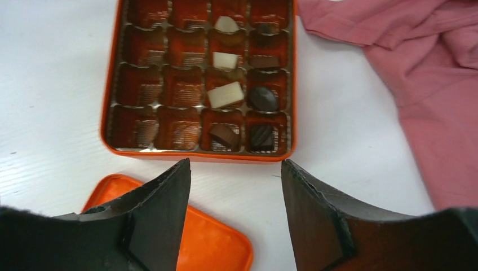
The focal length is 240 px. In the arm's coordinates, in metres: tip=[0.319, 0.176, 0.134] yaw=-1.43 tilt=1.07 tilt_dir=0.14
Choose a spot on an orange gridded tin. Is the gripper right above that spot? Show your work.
Orange gridded tin: at (158, 117)
Spot straight below the gripper: (235, 171)
Error right in the image ~ -0.076 m
Error up in the image ~ 0.052 m
Image right, in the arm's axes = (cos(yaw), sin(yaw)) = (cos(-1.43), sin(-1.43)) = (0.140, -0.990)
Image up, in the arm's axes = (-sin(yaw), cos(yaw)) = (0.990, 0.140)
Move = error right * image right + error up * image up = -0.076 * (0.140, -0.990) + 0.052 * (0.990, 0.140) = (0.041, 0.083) m
New position = tip + move = (0.319, 0.176) + (0.041, 0.083) = (0.360, 0.259) m
Length of the move = sqrt(0.041**2 + 0.083**2) = 0.093 m
Lined up (within 0.02 m)? 0.093 >= 0.02, so no
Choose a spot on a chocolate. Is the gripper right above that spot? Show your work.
Chocolate: at (262, 99)
Spot straight below the gripper: (235, 171)
Error right in the image ~ 0.030 m
Error up in the image ~ 0.077 m
Image right, in the arm's axes = (cos(yaw), sin(yaw)) = (cos(-1.43), sin(-1.43)) = (0.140, -0.990)
Image up, in the arm's axes = (-sin(yaw), cos(yaw)) = (0.990, 0.140)
Move = error right * image right + error up * image up = 0.030 * (0.140, -0.990) + 0.077 * (0.990, 0.140) = (0.080, -0.019) m
New position = tip + move = (0.319, 0.176) + (0.080, -0.019) = (0.399, 0.157) m
Length of the move = sqrt(0.080**2 + (-0.019)**2) = 0.082 m
Lined up (within 0.02 m)? 0.082 >= 0.02, so no
